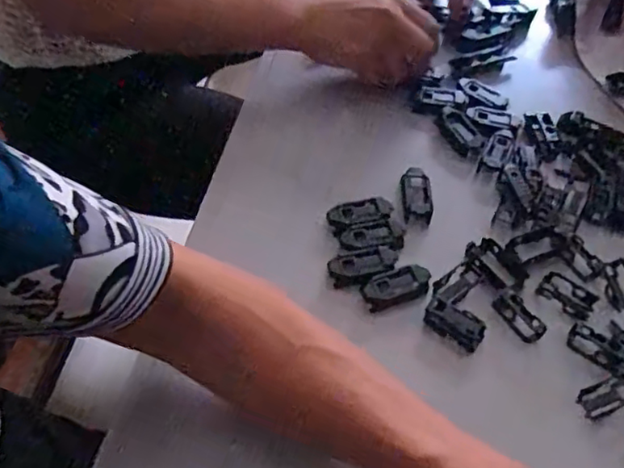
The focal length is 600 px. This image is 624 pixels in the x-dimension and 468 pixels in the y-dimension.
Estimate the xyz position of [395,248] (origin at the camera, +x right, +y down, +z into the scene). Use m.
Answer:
(0.061, 0.011, 0.439)

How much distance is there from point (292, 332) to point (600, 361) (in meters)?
0.22

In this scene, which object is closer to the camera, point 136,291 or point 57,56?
point 136,291

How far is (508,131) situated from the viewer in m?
0.51

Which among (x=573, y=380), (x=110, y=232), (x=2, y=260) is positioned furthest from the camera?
(x=573, y=380)

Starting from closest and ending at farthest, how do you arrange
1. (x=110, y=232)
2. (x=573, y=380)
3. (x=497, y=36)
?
1. (x=110, y=232)
2. (x=573, y=380)
3. (x=497, y=36)

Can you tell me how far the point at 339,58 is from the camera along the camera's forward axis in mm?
534

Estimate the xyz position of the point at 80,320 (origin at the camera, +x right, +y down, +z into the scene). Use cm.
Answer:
(-11.2, 4.2, 29.7)

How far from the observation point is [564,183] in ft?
1.60

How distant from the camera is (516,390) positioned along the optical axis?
394 millimetres

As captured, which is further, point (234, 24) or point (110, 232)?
point (234, 24)

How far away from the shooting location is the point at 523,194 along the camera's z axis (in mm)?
470

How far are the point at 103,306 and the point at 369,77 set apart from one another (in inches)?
13.27

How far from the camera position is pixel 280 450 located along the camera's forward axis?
359 mm

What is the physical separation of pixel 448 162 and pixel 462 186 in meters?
0.03

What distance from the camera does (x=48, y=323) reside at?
29.3cm

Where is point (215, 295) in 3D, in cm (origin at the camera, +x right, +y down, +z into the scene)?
(-5.2, 3.3, 32.7)

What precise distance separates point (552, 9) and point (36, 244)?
593mm

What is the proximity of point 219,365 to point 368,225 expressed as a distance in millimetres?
171

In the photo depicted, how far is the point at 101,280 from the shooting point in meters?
0.29

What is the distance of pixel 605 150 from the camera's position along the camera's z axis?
50.2 cm

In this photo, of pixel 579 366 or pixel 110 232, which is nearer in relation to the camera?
pixel 110 232

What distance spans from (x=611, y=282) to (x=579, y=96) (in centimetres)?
19.4
